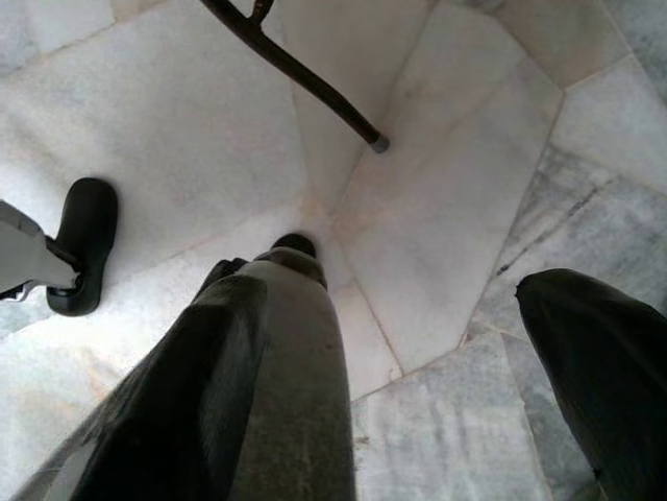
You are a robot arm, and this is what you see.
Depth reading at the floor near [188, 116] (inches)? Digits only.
23.1
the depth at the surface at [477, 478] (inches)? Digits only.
25.8
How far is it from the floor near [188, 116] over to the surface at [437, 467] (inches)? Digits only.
25.4
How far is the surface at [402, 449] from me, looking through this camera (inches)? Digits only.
25.3
